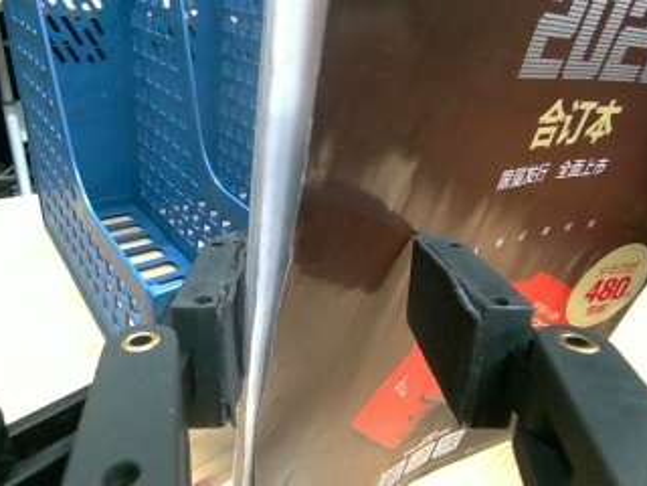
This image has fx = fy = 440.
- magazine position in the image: (466,152)
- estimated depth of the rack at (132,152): 39.4 centimeters.
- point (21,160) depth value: 144.3 centimeters.
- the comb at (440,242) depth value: Comb not visible.
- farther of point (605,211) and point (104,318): Point (104,318).
